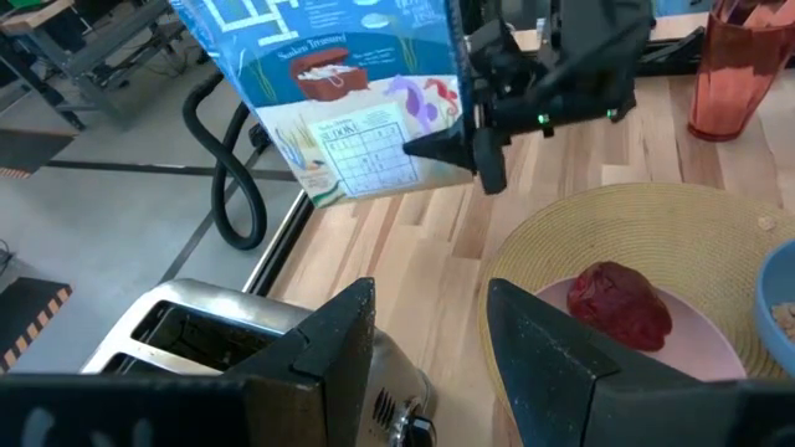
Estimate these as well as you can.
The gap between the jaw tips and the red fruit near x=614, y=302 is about 304 millimetres.
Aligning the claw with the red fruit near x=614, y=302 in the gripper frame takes 177 millimetres right and 127 millimetres down.
